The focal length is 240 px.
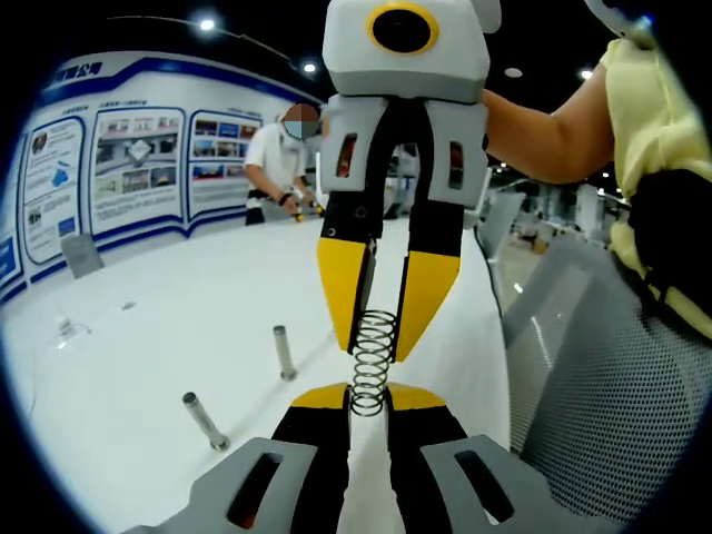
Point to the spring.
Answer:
(373, 367)

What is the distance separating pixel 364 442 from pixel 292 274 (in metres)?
0.40

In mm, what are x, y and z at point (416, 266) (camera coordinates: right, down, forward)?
(20, -3, 87)

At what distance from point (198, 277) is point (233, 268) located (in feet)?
0.30

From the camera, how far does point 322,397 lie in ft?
0.29

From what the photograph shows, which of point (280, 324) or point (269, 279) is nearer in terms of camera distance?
point (280, 324)

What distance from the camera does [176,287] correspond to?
388 mm

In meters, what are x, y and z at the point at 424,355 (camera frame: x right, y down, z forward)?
(0.071, 0.094, 0.252)

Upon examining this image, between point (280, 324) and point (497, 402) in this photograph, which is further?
point (280, 324)

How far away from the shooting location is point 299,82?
2392 mm

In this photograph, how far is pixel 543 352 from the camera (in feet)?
0.75

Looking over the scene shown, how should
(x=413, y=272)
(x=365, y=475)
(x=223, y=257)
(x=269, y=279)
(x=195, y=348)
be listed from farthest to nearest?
(x=223, y=257)
(x=269, y=279)
(x=195, y=348)
(x=365, y=475)
(x=413, y=272)

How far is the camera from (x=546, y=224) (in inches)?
148.30

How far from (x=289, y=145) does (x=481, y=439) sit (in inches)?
61.37

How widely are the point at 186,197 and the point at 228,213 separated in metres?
0.54

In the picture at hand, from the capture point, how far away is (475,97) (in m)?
0.08

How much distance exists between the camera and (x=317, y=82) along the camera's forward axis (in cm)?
267.5

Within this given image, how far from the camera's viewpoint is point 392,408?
0.08 meters
